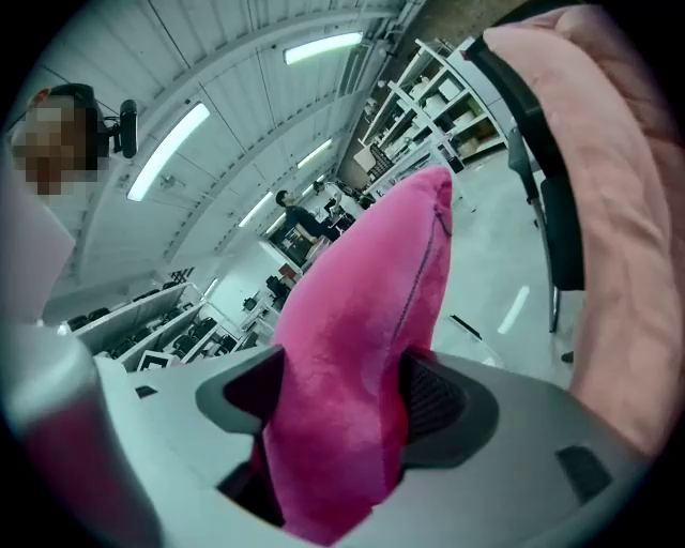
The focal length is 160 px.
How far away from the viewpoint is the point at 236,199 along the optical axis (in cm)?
327.1

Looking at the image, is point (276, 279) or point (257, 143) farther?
point (276, 279)

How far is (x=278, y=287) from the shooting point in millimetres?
5348

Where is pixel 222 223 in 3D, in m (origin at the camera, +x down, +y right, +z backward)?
(-1.224, -3.119, -3.500)

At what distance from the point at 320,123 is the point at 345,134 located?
1.575m

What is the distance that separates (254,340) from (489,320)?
150.1 cm

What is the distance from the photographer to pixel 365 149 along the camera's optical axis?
4.437 feet

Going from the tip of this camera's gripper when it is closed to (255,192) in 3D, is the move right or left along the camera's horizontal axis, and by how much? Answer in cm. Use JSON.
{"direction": "left", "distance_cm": 233.2}

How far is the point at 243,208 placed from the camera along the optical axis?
12.761 feet

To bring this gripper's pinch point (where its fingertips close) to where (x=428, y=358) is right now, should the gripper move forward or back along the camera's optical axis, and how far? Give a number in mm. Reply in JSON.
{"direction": "back", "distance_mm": 41}

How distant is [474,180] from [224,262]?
23.099ft

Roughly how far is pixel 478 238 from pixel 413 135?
2.837 meters

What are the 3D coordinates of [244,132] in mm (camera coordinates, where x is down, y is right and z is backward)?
(-2196, -1566, -1845)

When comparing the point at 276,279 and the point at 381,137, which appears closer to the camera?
the point at 381,137

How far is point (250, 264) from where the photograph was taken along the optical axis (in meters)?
5.367

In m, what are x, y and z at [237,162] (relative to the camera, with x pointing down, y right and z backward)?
(-1.966, -1.924, -2.285)

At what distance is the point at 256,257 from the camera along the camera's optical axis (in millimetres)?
5388

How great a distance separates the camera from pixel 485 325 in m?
0.580

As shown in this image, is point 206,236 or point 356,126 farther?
point 356,126

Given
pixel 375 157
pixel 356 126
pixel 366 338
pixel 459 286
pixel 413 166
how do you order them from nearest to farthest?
pixel 366 338 < pixel 459 286 < pixel 375 157 < pixel 413 166 < pixel 356 126

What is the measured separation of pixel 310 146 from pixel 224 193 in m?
2.754

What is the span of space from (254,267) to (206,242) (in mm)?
2076

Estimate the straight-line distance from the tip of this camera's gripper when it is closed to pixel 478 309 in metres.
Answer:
0.893

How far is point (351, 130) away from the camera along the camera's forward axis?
13.218ft

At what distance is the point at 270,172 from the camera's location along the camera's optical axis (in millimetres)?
3557

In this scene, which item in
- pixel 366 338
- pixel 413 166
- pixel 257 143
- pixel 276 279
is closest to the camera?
pixel 366 338

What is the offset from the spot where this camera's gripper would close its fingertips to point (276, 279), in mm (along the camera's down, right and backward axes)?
(264, -2299, -5233)
